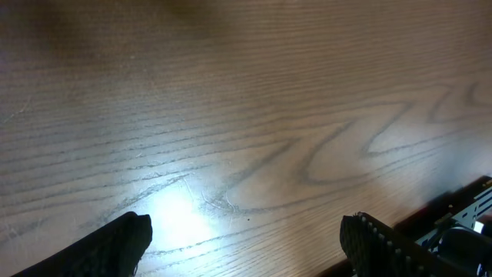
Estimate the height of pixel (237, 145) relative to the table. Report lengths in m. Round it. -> 0.00 meters.
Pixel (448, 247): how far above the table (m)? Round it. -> 0.05 meters.
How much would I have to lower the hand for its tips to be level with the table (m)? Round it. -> 0.12 meters.
